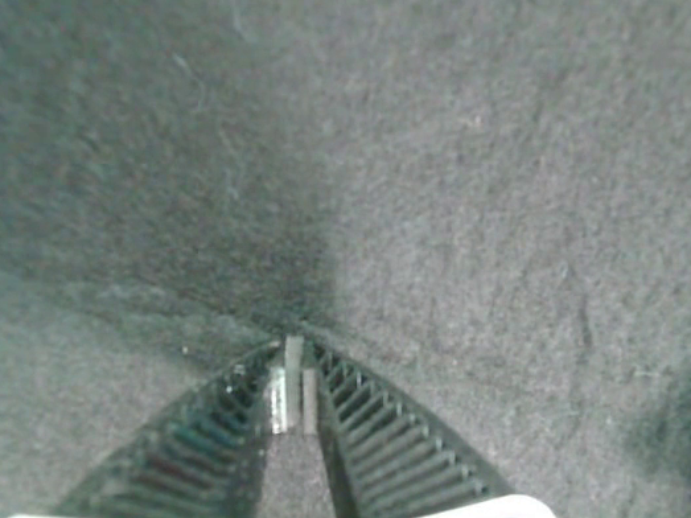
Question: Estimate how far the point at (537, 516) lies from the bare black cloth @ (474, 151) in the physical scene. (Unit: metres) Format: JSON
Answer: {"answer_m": 0.098}

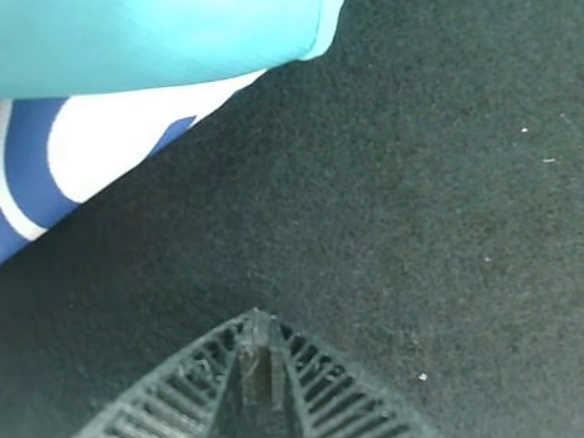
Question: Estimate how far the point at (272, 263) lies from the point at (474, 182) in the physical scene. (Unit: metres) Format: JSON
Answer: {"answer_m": 0.061}

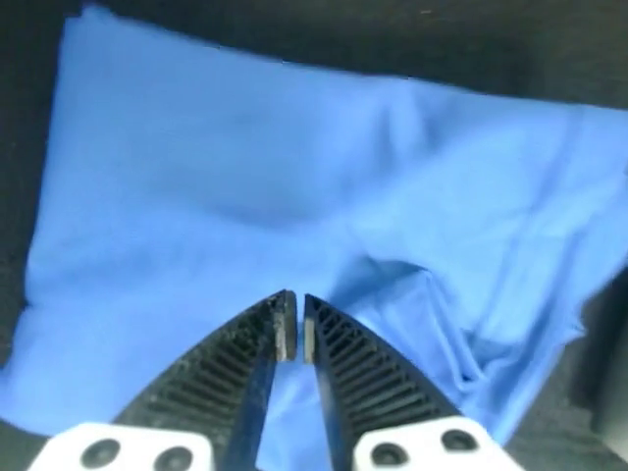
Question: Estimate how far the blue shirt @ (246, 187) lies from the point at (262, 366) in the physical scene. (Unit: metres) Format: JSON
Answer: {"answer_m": 0.076}

